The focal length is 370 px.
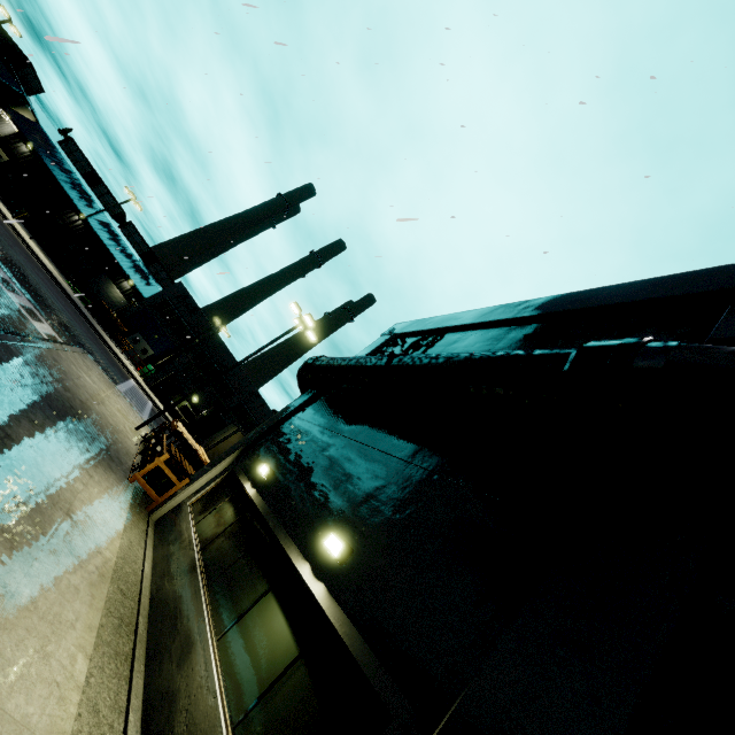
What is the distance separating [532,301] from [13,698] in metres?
11.1

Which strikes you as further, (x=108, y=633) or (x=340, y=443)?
(x=340, y=443)

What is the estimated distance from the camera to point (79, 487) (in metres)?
7.55

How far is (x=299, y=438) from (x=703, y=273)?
9.67m

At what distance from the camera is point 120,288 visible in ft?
163

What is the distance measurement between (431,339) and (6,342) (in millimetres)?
11788

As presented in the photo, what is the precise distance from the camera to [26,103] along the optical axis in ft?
136

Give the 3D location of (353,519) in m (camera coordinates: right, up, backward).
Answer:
(-0.24, -2.51, -6.05)

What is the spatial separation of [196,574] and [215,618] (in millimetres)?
1420

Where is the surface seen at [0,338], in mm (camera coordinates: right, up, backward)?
(-9282, 741, -9297)

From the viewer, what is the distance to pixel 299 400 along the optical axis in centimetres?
1323

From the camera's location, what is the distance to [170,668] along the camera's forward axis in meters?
5.23

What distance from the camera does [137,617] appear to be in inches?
252

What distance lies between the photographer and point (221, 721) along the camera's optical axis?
4.12 meters

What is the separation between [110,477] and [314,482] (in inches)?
232

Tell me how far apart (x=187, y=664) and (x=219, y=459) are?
23.6 ft

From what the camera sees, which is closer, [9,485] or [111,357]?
[9,485]

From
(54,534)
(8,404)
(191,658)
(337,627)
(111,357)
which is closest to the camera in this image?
(337,627)

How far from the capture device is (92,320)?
34.0 metres

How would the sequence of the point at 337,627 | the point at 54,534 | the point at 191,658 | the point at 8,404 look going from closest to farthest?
1. the point at 337,627
2. the point at 191,658
3. the point at 54,534
4. the point at 8,404

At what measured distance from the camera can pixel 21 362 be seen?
9531mm

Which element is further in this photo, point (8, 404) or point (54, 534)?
point (8, 404)

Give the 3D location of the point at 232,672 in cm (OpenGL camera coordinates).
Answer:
(-176, -397, -479)
